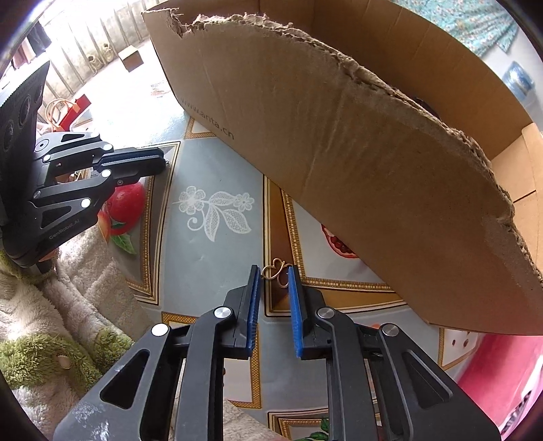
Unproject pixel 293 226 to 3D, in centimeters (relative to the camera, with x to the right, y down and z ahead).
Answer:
(1.2, -0.7, 16.1)

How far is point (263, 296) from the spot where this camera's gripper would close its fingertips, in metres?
0.023

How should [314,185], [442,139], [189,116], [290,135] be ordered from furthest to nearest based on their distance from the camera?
1. [189,116]
2. [314,185]
3. [290,135]
4. [442,139]

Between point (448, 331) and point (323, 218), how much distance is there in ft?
0.553

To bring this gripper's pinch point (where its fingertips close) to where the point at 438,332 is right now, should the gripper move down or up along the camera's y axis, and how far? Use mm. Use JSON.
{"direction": "down", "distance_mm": 52}

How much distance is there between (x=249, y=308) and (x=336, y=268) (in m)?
0.084

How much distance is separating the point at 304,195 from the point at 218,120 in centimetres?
9.2

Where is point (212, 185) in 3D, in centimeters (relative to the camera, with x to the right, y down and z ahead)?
(-5.5, -4.2, 16.9)

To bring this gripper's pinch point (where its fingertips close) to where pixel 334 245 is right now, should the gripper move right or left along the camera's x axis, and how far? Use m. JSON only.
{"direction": "right", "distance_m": 0.042}

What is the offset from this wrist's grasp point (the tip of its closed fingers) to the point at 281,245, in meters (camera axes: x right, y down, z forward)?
(0.002, -0.030, 0.028)

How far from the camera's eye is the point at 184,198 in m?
0.167

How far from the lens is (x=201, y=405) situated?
0.140 feet

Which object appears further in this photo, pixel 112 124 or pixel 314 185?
pixel 112 124

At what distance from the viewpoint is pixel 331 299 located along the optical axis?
14.8cm

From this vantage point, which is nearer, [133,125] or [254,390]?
[254,390]

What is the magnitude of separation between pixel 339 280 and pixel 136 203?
0.610 ft

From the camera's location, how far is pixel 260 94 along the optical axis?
0.085 m

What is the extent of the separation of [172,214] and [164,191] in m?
0.026

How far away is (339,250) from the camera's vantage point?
0.157m

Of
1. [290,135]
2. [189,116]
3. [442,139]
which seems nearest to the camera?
[442,139]

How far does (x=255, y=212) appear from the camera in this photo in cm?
16.3

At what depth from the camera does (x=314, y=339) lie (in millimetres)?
72

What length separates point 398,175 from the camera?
6.5 cm

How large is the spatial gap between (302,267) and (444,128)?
0.425ft

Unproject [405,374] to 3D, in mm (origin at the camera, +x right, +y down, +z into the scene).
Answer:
(39, 43, 46)

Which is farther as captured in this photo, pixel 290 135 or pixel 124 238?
pixel 124 238

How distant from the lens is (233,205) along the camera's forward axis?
165mm
